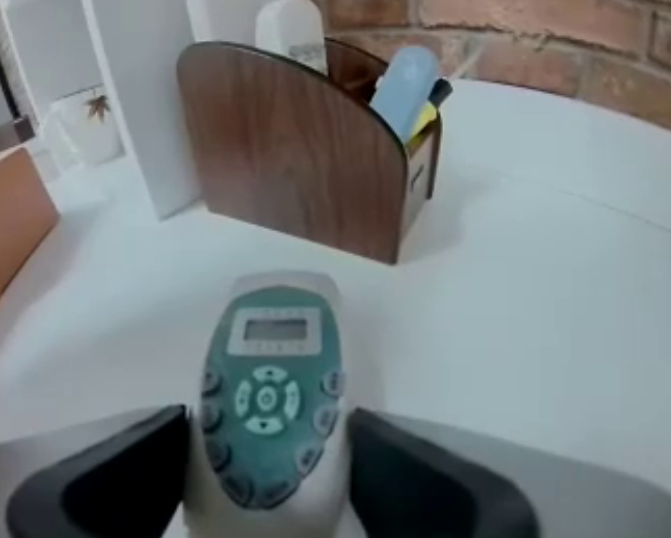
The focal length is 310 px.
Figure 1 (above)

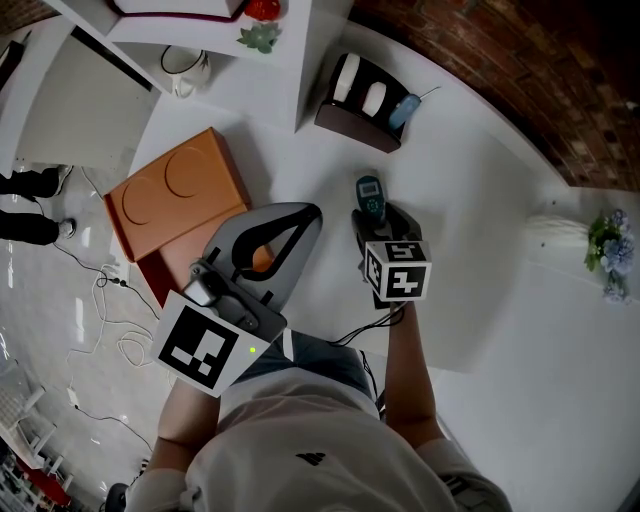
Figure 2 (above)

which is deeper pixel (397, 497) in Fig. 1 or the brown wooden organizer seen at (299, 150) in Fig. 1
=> The brown wooden organizer seen at (299, 150) in Fig. 1
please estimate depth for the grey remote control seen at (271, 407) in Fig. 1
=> 0.086 m
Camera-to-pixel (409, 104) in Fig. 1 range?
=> 0.172 m
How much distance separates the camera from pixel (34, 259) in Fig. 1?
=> 0.188 m
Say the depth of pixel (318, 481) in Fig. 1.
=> 0.079 m
